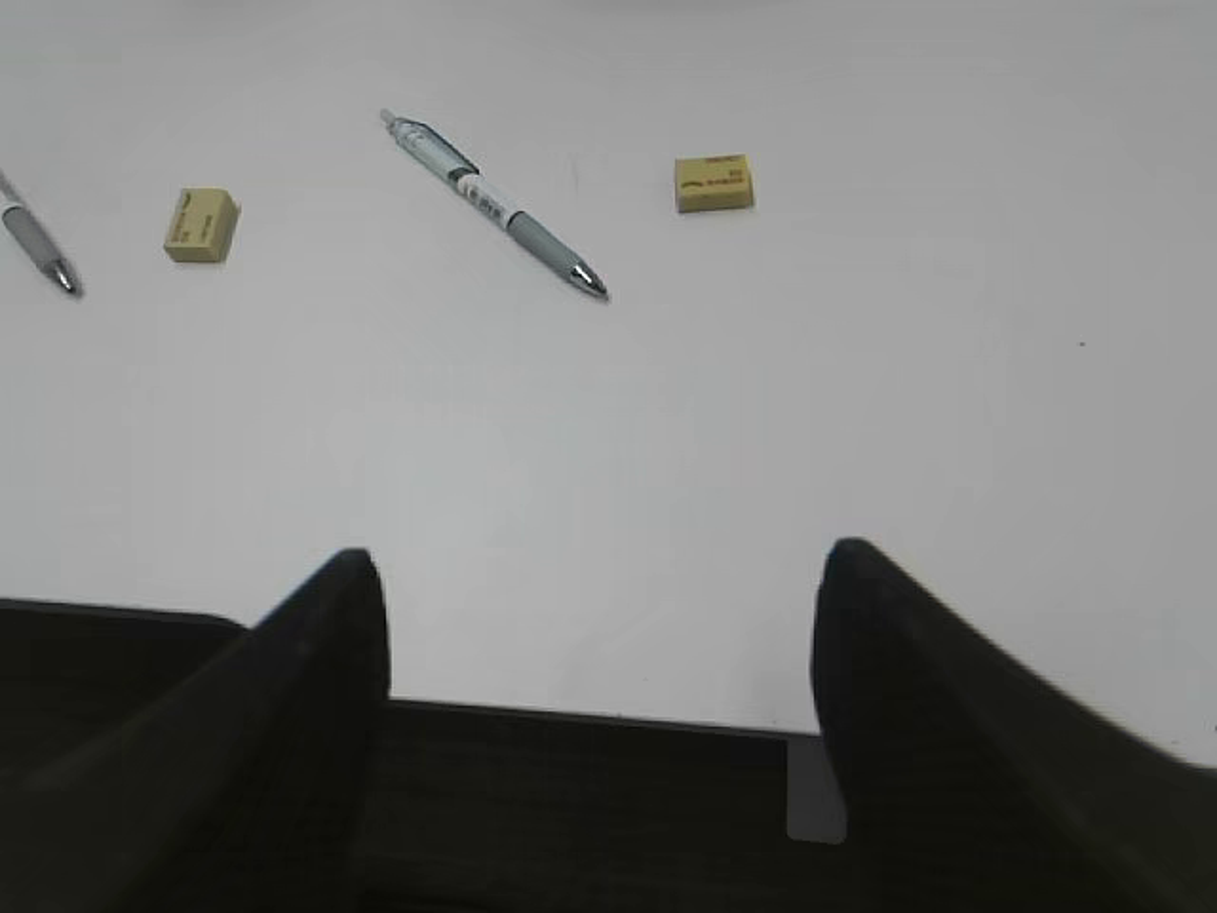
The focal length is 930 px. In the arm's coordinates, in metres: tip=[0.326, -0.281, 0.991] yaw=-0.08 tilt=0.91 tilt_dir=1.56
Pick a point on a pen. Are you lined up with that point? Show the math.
Pen: at (415, 137)
Spot straight below the gripper: (670, 867)
Offset right in the picture: about -0.096 m
Offset up in the picture: about 0.281 m
Picture right, in the arm's axes = (cos(yaw), sin(yaw)) = (cos(-0.08), sin(-0.08)) = (0.997, -0.080)
Picture up, in the arm's axes = (-sin(yaw), cos(yaw)) = (0.080, 0.997)
Move = offset right * picture right + offset up * picture up = -0.096 * (0.997, -0.080) + 0.281 * (0.080, 0.997) = (-0.073, 0.288) m
Target = tip + move = (0.326, -0.281) + (-0.073, 0.288) = (0.253, 0.007) m
Length of the move = sqrt((-0.073)^2 + 0.288^2) = 0.297 m
Lined up (within 0.02 m)? 0.297 >= 0.02, so no
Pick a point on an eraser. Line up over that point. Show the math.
Eraser: at (715, 181)
Spot straight below the gripper: (670, 867)
Offset right in the picture: about 0.039 m
Offset up in the picture: about 0.245 m
Picture right, in the arm's axes = (cos(yaw), sin(yaw)) = (cos(-0.08), sin(-0.08)) = (0.997, -0.080)
Picture up, in the arm's axes = (-sin(yaw), cos(yaw)) = (0.080, 0.997)
Move = offset right * picture right + offset up * picture up = 0.039 * (0.997, -0.080) + 0.245 * (0.080, 0.997) = (0.058, 0.241) m
Target = tip + move = (0.326, -0.281) + (0.058, 0.241) = (0.384, -0.040) m
Length of the move = sqrt(0.058^2 + 0.241^2) = 0.248 m
Lined up to begin with (within 0.02 m)? 0.248 >= 0.02, so no
